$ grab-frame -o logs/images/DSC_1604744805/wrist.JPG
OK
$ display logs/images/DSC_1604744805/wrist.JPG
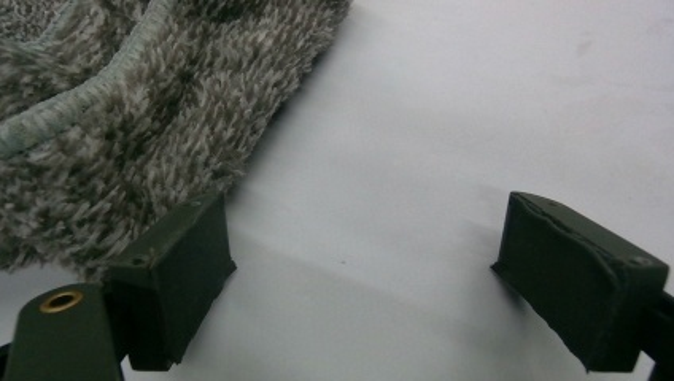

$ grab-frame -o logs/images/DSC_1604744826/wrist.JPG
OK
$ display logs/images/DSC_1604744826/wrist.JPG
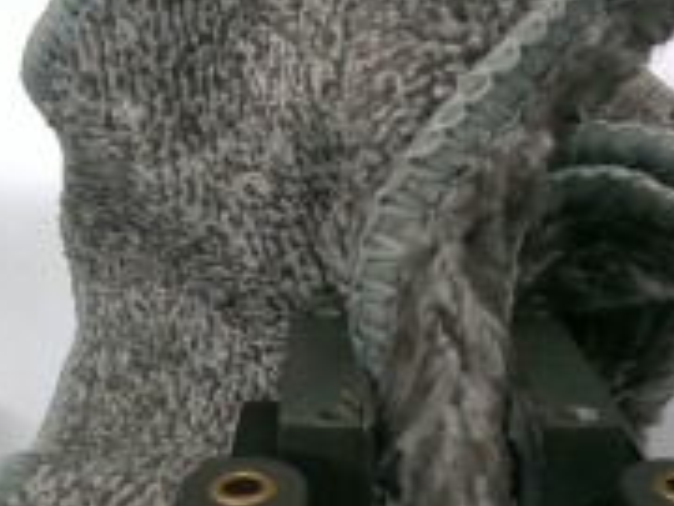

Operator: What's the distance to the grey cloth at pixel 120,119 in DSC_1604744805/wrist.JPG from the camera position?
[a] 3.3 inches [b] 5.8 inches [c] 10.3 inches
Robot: [a]
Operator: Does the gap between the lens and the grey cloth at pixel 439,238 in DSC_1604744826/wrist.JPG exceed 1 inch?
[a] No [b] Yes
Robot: [b]
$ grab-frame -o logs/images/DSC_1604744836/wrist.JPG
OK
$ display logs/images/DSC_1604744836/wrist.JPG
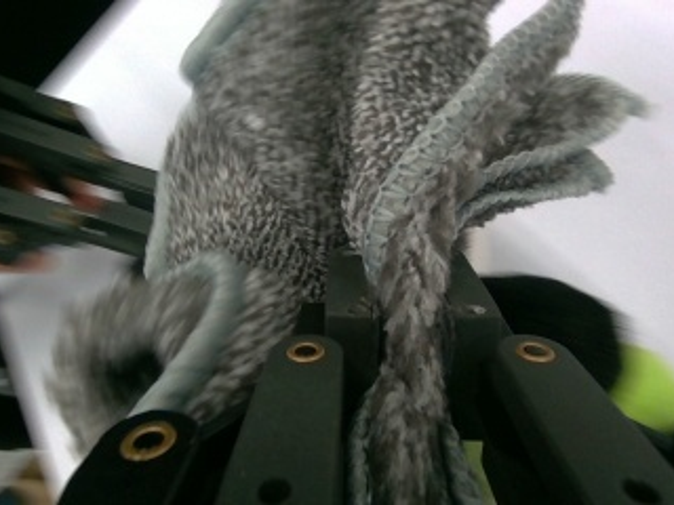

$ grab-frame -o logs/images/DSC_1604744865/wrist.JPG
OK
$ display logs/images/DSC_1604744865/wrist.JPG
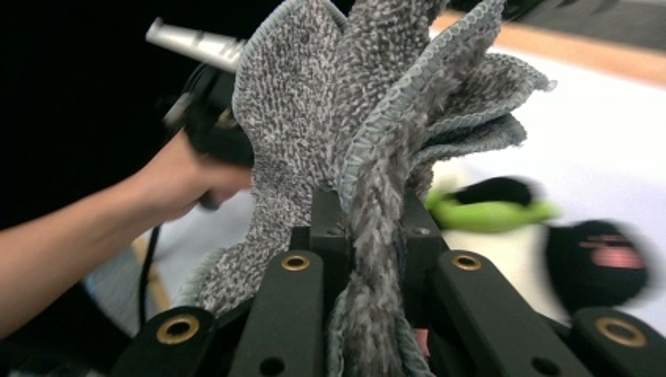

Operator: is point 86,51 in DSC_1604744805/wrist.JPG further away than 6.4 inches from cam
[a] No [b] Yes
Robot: [a]
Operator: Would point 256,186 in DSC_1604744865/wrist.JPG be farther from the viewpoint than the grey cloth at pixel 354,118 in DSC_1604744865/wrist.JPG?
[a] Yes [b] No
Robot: [a]
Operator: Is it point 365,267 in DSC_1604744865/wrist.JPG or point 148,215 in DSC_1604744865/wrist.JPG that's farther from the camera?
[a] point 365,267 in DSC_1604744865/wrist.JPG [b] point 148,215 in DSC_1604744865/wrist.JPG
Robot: [b]
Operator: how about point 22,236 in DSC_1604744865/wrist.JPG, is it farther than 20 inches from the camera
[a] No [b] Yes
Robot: [a]
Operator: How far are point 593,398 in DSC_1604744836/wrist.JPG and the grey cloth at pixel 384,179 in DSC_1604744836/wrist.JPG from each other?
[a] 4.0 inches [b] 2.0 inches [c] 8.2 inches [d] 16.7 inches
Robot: [b]
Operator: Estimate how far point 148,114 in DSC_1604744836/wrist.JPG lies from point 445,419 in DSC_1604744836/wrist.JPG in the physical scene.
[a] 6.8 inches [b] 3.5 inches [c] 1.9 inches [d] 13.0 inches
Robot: [d]
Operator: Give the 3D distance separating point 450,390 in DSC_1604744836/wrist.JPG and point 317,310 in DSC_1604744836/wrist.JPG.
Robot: 1.1 inches
